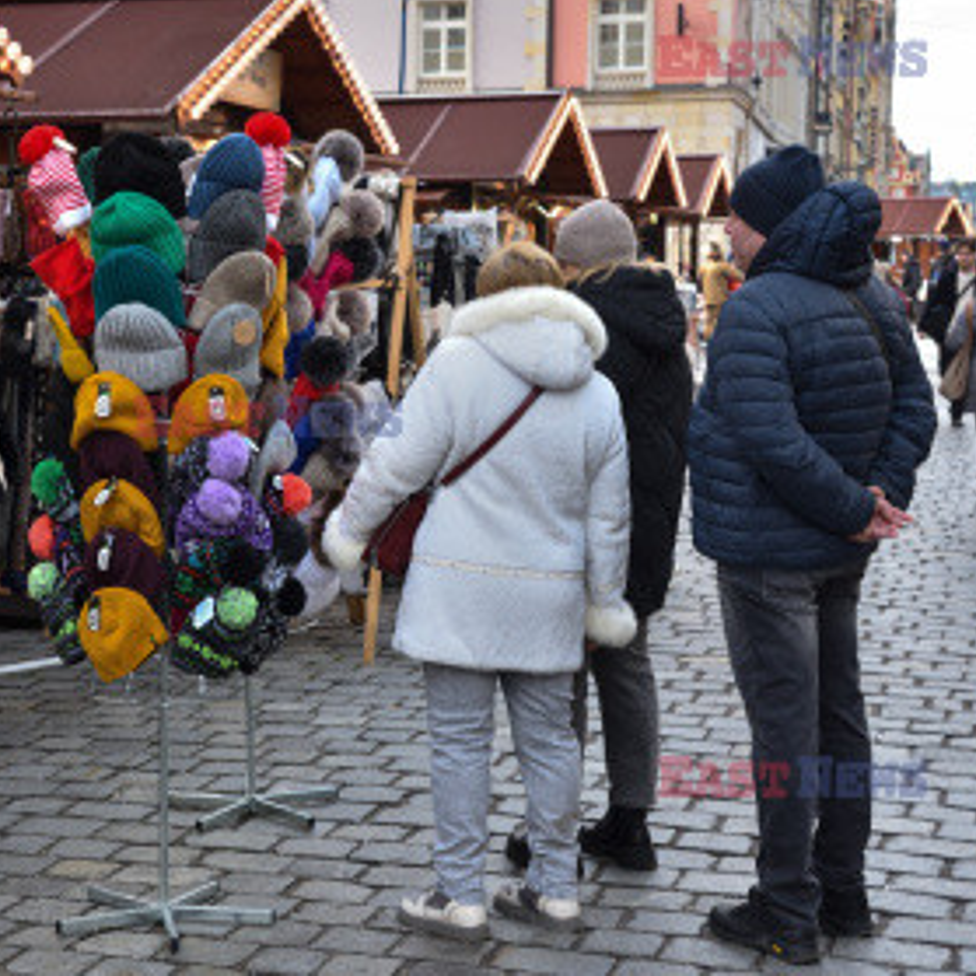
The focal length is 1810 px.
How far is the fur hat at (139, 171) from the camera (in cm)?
536.7
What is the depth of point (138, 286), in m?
5.234
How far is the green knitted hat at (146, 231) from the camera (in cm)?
527.7
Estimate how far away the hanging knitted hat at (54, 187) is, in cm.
585.9
